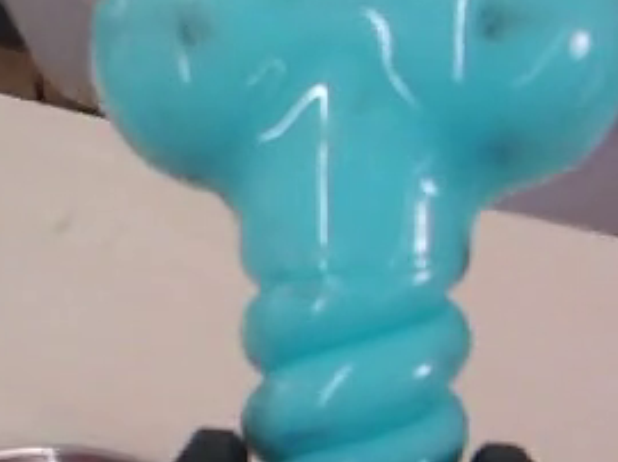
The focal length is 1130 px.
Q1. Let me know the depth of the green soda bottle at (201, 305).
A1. I can't see the green soda bottle here.

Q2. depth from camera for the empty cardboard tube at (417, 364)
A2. The camera can't see the empty cardboard tube from here.

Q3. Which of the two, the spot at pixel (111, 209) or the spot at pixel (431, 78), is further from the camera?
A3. The spot at pixel (111, 209) is more distant.

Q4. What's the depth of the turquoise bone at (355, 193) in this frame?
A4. I'd estimate 11.4 centimetres.

